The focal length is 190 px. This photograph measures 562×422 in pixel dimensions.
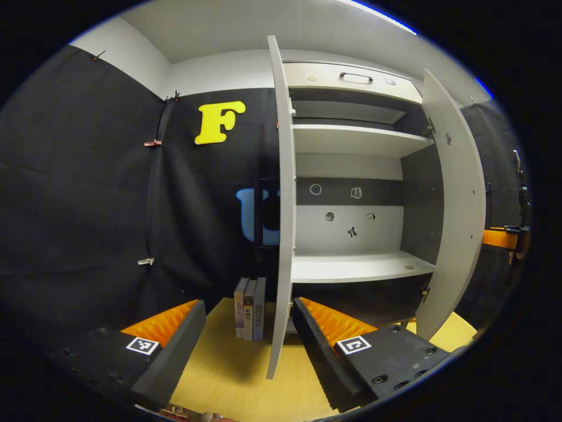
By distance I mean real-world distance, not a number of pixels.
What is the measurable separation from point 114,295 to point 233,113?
3.785ft

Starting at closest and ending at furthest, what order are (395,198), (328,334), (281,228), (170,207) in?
(328,334), (281,228), (395,198), (170,207)

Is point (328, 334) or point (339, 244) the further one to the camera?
point (339, 244)

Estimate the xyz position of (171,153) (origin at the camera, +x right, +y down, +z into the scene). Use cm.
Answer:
(-53.3, -33.4, 77.6)

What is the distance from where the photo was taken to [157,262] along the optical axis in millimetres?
768

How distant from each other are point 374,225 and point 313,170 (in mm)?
363

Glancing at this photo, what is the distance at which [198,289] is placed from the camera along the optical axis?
867mm

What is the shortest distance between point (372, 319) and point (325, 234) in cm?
42.2

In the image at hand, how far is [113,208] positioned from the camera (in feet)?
1.729

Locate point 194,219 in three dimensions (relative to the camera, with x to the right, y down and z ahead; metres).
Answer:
(-0.408, 0.046, 0.821)

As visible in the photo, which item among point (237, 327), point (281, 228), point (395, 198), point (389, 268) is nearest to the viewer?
point (281, 228)

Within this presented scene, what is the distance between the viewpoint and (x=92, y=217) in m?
0.423

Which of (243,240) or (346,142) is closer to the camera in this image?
(346,142)

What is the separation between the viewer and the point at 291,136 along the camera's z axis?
0.645 feet

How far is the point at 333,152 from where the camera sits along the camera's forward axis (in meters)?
0.703

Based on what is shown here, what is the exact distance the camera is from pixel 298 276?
1.551 feet

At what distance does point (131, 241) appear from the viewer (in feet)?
2.065

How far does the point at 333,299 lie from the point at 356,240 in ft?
0.942

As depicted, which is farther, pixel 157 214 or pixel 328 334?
pixel 157 214

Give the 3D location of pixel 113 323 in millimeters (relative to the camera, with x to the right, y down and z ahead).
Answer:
(-700, 577, 417)

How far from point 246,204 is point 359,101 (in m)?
0.694

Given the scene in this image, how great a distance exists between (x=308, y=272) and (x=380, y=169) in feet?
1.841

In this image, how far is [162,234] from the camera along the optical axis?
0.786 metres
